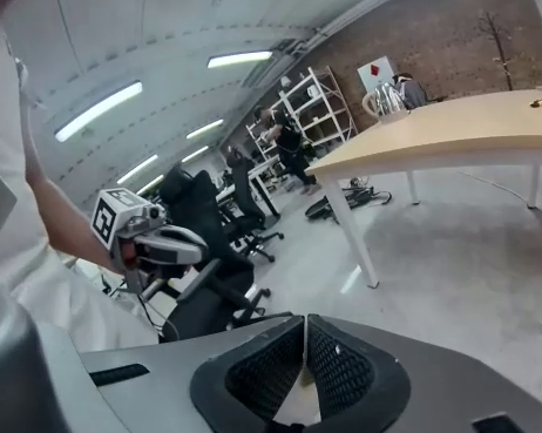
Which is more close to camera, the point at column 417, row 126 or the point at column 415, row 239? Use a full sentence.
Of the point at column 417, row 126 and the point at column 415, row 239, the one in front from the camera's view is the point at column 417, row 126.
Which is more close to camera, the point at column 440, row 201 or the point at column 160, row 141? Use a full sentence.
Of the point at column 440, row 201 and the point at column 160, row 141, the one in front from the camera's view is the point at column 440, row 201.
Which is more close to camera, the point at column 323, row 244 or the point at column 419, row 103? Use a full sentence.
Of the point at column 323, row 244 and the point at column 419, row 103, the one in front from the camera's view is the point at column 323, row 244.
How long would a straight line from the point at column 318, row 117 to the point at column 160, row 141 be? Use a full sentence.
A string stretched from the point at column 318, row 117 to the point at column 160, row 141 would measure 4.05 metres.
depth of the point at column 318, row 117
Use a full sentence.
The point at column 318, row 117 is at a depth of 3.68 metres.
Q: distance between the point at column 323, row 244 and the point at column 440, row 201? Use a full sentence.
Measured point to point, the point at column 323, row 244 and the point at column 440, row 201 are 1.01 metres apart.
